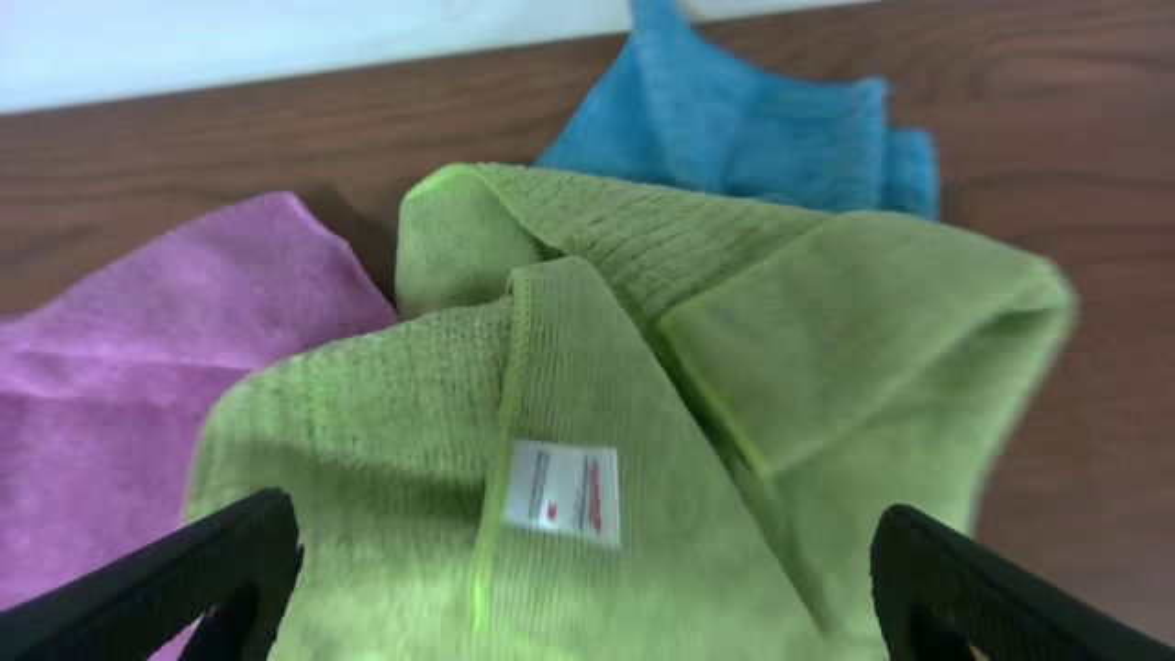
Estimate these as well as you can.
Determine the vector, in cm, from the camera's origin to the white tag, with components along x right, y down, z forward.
(-0.4, 3.7, 15.0)
